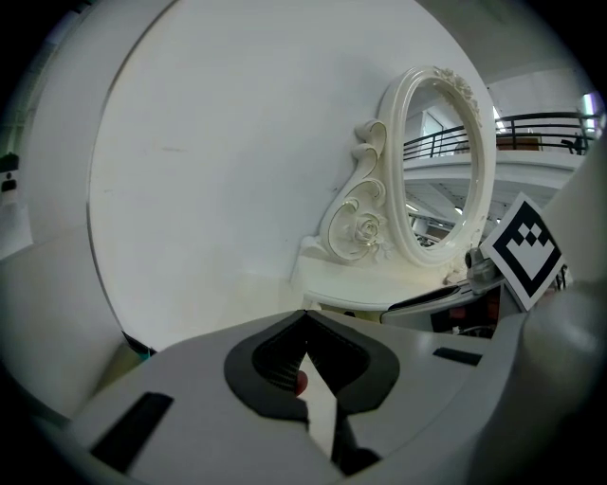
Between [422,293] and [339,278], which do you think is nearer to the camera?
[339,278]

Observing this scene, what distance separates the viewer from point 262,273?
0.337 m

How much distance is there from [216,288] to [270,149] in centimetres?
35.9

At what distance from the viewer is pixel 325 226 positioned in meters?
0.293

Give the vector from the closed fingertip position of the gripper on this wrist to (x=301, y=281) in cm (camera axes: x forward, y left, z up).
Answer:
(11.5, 1.5, -1.1)

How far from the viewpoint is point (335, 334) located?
0.073 metres

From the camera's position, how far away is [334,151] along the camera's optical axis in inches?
10.90

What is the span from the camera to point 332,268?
0.289m

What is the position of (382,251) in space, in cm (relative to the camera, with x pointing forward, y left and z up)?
(32.8, -19.1, -2.4)

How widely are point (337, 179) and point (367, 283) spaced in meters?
0.230

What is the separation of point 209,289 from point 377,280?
42.1 centimetres

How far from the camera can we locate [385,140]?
23.6 centimetres

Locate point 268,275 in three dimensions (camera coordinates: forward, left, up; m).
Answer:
(0.341, 0.089, -0.082)

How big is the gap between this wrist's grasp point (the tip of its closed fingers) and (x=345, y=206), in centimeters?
21.9

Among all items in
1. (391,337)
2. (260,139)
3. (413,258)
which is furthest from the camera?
(413,258)

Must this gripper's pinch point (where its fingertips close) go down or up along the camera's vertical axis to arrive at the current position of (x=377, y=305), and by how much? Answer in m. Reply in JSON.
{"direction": "down", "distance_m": 0.048}

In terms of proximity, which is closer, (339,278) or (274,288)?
(339,278)

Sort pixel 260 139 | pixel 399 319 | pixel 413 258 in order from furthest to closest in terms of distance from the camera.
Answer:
1. pixel 413 258
2. pixel 260 139
3. pixel 399 319

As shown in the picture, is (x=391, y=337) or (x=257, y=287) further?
(x=257, y=287)

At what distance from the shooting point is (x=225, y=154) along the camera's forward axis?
9.80 inches

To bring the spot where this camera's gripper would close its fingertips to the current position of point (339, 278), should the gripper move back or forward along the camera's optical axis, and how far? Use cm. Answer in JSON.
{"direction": "forward", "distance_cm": 14.3}

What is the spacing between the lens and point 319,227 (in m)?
0.323

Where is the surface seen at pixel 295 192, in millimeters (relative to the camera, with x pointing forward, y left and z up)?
(295, 21, 104)

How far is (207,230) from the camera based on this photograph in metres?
0.288

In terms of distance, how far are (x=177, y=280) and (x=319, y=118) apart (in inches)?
21.02

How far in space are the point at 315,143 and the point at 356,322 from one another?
319 millimetres

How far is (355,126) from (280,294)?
41.4cm
